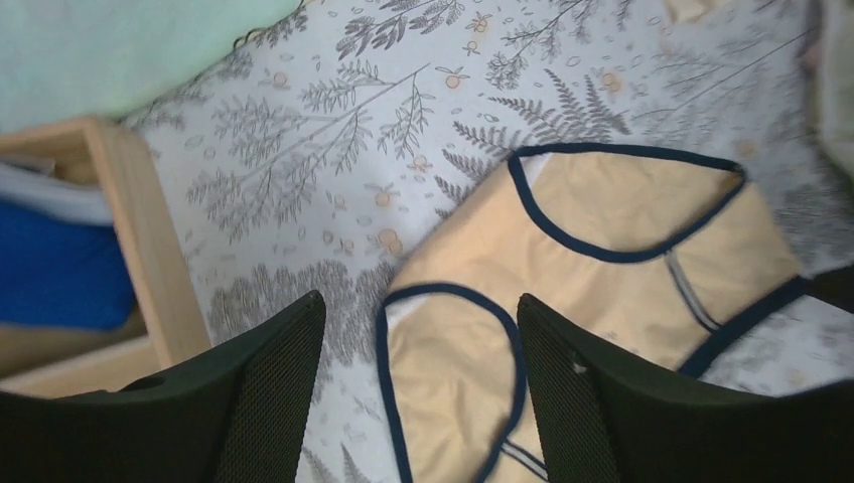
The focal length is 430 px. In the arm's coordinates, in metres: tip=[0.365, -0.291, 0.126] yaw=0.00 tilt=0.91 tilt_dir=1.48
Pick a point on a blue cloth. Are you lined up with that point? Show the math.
Blue cloth: at (66, 289)
Where the gripper would land if lowered vertically: (401, 281)
Gap right in the picture ≈ -0.162 m
Gap up in the picture ≈ -0.001 m
Picture right, in the arm's axes = (cos(yaw), sin(yaw)) = (cos(0.00), sin(0.00)) = (1.000, 0.000)
Picture up, in the arm's axes = (-sin(yaw), cos(yaw)) = (0.000, 1.000)
Move = gap right × picture right + gap up × picture up = -0.162 × (1.000, 0.000) + (-0.001) × (0.000, 1.000) = (-0.162, -0.001) m
Goal = tip + move = (0.365, -0.291) + (-0.162, -0.001) = (0.203, -0.292) m
Length of the move = √((-0.162)² + (-0.001)²) = 0.162 m
Lined up (within 0.02 m)? 0.162 ≥ 0.02, so no
